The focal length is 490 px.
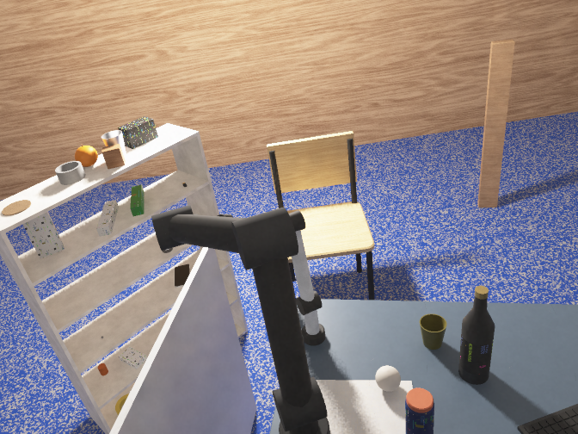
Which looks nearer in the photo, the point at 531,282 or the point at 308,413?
the point at 308,413

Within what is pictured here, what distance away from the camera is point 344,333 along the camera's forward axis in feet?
5.065

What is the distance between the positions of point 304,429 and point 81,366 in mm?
1059

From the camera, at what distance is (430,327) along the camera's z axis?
147.6 centimetres

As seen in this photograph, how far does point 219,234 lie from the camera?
3.403ft

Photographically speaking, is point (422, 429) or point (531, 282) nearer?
point (422, 429)

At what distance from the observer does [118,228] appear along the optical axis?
1806 mm

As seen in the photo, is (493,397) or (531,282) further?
(531,282)

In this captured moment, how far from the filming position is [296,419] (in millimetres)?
1148

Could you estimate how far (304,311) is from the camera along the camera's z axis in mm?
1434

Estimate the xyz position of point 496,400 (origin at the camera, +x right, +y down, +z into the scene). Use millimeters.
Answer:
(531, 472, 1289)

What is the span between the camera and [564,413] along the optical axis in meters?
1.221

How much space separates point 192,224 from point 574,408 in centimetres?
102.8

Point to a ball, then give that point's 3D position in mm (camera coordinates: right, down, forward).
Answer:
(388, 378), at (261, 428, 1311)

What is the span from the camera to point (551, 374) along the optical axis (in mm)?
1337

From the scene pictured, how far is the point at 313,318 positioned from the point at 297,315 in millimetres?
434

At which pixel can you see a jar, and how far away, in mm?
(419,412), 1128 mm

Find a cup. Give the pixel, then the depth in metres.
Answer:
(433, 325), 1.471 metres

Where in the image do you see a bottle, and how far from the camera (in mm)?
[476,340], 1249 mm

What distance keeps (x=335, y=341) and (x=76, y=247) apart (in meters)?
0.983

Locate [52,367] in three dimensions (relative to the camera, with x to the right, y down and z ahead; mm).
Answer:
(-1230, 782, 2467)
